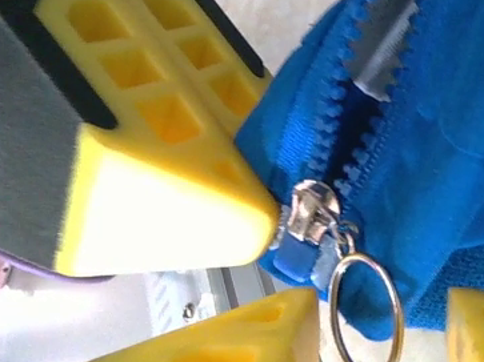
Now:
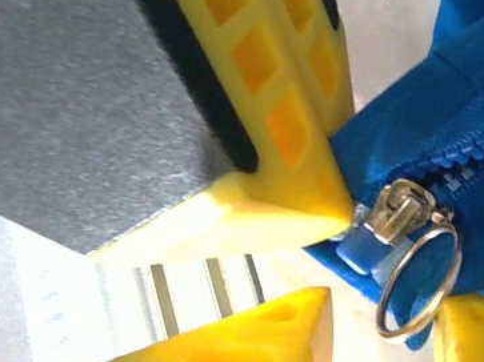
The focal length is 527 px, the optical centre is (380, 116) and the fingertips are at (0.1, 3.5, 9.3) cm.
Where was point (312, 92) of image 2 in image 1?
[213, 106]
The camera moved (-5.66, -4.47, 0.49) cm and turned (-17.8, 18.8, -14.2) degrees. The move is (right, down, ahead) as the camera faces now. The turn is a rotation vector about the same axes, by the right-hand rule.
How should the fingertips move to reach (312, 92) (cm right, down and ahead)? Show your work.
Same point in image 1: (213, 106)
Lens distortion: small
Corrected for the turn = (213, 106) rotated by (17.8, -18.8, 14.2) degrees = (3, -162)
Shift in x = 3 − 312 = -309 px
Pixels from centre = 3 − 380 = -377 px
Depth = (focal length × move right − pixels from centre × move ahead) ÷ shift = (527 × (-5.66) − (-377) × 0.49) ÷ (-309) = (-2982.82 − (-184.73)) ÷ (-309) = -2798.09 ÷ (-309) = 9.1 cm
Right of the camera = (x − centre x) × depth ÷ focal length = (312 − 380) × 9.1 ÷ 527 = -1.2 cm
Down from the camera = (y − centre y) × depth ÷ focal length = (92 − 116) × 9.1 ÷ 527 = -0.4 cm
From the fingertips = (right, down, depth) − fingertips = (-1.2, -0.4, 9.1) − (0.1, 3.5, 9.3) = (-1.3, -3.9, -0.2) cm
Between the fingers? no
